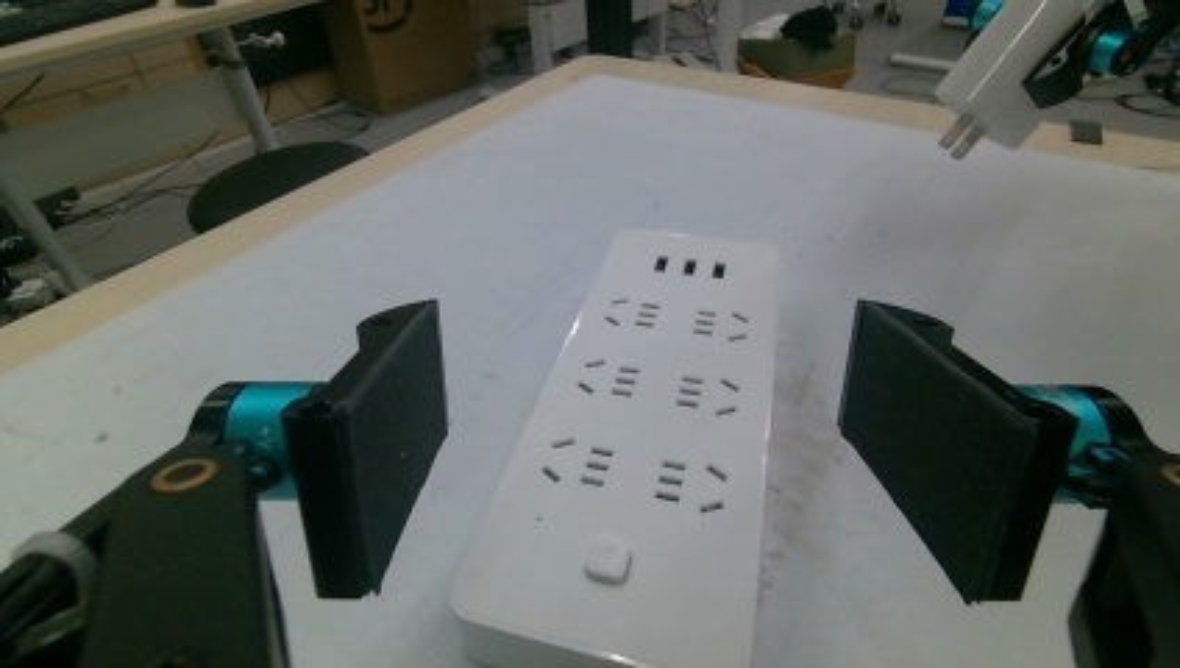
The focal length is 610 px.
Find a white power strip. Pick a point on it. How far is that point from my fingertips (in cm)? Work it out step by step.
Where the fingertips would meet: pixel (641, 374), depth ≈ 11.4 cm
White power strip: pixel (608, 580), depth ≈ 17.4 cm
Ahead = object depth - fingertip depth = 17.4 - 11.4 = 6.0 cm
Right of the fingertips ≈ -0.5 cm
Down from the fingertips ≈ 6.3 cm
Distance = √(ahead² + right² + down²) = √(6.0² + (-0.5)² + 6.3²) = 8.7 cm
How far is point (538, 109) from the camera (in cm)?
55.0
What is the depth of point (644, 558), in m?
0.180
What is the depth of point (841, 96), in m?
0.553
